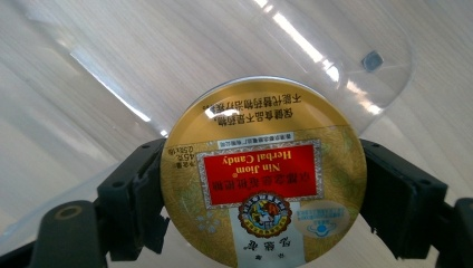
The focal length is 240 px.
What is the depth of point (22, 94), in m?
0.138
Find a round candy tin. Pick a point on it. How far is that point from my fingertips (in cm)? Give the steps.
Where the fingertips would meet: pixel (255, 148), depth ≈ 11.2 cm
Round candy tin: pixel (263, 165), depth ≈ 6.8 cm
Ahead = object depth − fingertip depth = 6.8 − 11.2 = -4.4 cm
Right of the fingertips ≈ -0.1 cm
Down from the fingertips ≈ 0.2 cm
Straight-line distance = √(ahead² + right² + down²) = √((-4.4)² + (-0.1)² + 0.2²) = 4.4 cm
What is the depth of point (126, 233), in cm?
6.2
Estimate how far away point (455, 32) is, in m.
0.149
